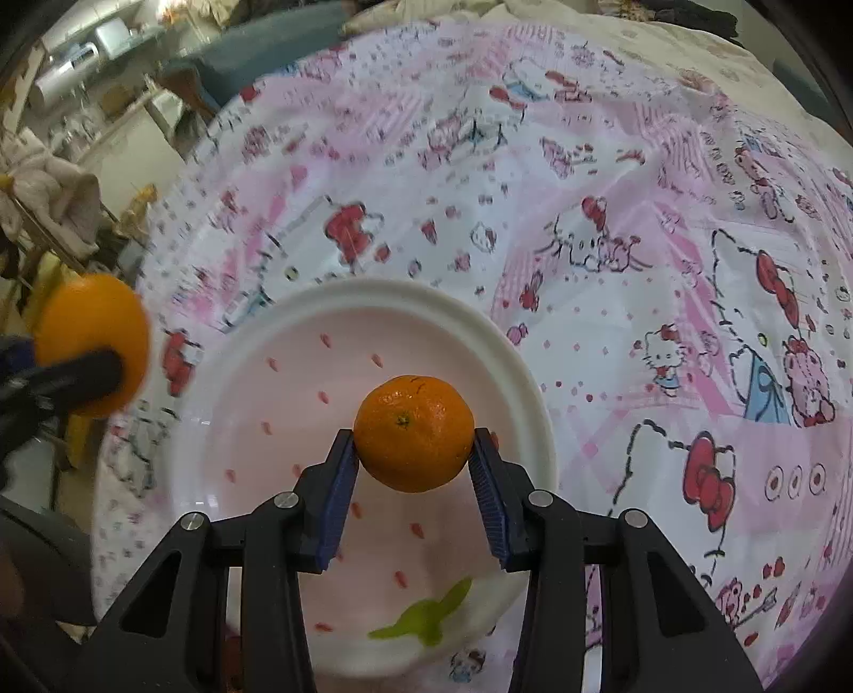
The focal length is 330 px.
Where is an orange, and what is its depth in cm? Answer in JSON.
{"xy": [413, 432], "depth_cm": 10.1}
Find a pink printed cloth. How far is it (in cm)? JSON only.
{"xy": [659, 244], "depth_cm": 15.6}
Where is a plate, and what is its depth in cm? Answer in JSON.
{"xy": [265, 410], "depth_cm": 17.7}
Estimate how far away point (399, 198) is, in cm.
21.8
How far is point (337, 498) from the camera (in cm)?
8.3
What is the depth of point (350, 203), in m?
0.23
